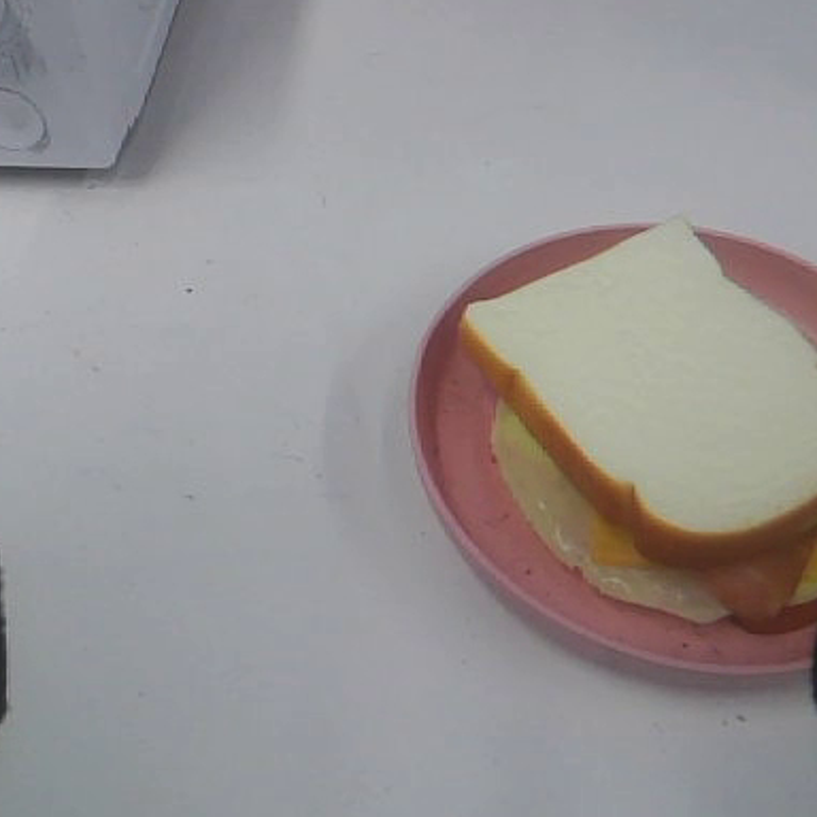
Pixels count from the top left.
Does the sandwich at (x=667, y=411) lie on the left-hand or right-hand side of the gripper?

Right

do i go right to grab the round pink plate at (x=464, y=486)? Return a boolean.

True

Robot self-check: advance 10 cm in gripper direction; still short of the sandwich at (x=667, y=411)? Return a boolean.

True

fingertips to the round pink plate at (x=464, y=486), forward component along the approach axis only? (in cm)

26.4 cm

